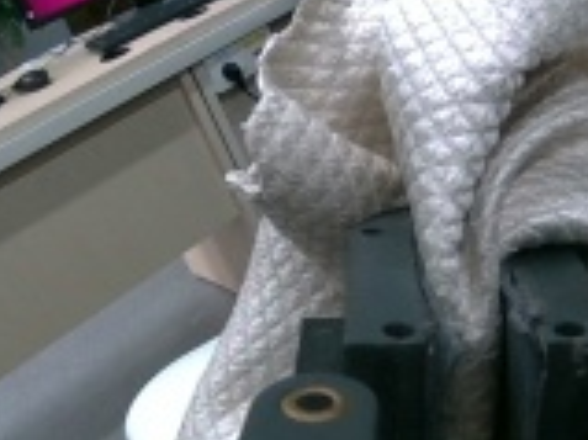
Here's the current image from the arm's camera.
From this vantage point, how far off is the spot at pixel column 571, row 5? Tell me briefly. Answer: About 103 mm from the camera.
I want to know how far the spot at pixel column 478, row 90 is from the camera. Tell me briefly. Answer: It's about 96 mm away.
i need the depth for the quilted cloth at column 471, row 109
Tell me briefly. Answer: About 95 mm.
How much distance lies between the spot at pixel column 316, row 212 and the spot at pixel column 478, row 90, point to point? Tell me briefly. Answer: roughly 30 mm
